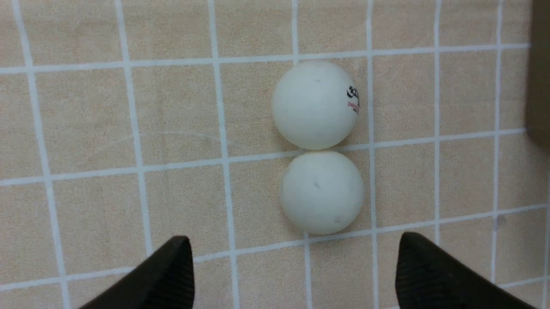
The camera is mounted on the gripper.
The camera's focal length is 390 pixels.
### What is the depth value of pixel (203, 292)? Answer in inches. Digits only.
8.2

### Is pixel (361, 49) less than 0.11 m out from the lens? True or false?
False

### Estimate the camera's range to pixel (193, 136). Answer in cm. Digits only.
19.4

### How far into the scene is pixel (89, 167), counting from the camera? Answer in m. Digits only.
0.184

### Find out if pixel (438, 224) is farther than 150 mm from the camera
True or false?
True

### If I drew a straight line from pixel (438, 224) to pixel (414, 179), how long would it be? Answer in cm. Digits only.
3.7

